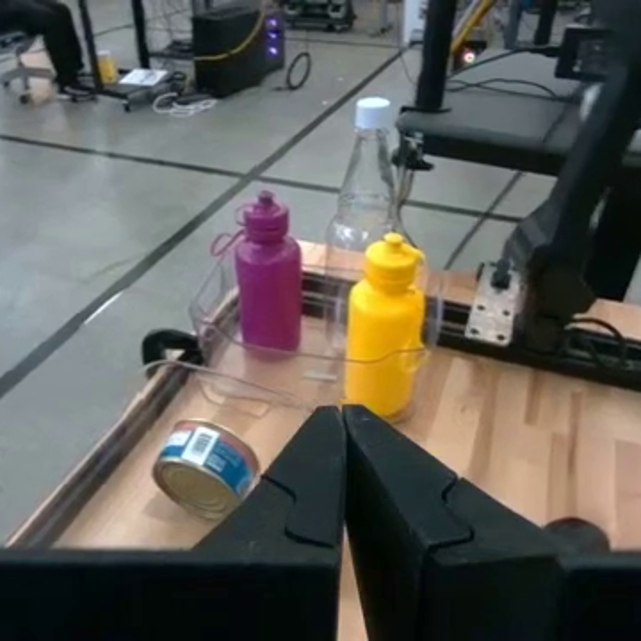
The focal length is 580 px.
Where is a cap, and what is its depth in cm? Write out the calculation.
Location: (394, 259)
Opposite edges: (365, 260), (421, 260)
Apparent span = 421 - 365 = 56 px
True span ~ 4.9 cm
Depth = focal length * true span / apparent span = 580 * 4.9 / 56 = 50.8 cm
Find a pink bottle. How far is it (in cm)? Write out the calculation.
Location: (267, 251)
Opposite edges: (268, 191), (268, 346)
Apparent span = 346 - 191 = 155 px
True span ~ 17.5 cm
Depth = focal length * true span / apparent span = 580 * 17.5 / 155 = 65.5 cm
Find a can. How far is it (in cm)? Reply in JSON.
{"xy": [207, 469], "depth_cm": 45.9}
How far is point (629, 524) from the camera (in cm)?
50.3
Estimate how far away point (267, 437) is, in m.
0.59
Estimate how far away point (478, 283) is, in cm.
77.5
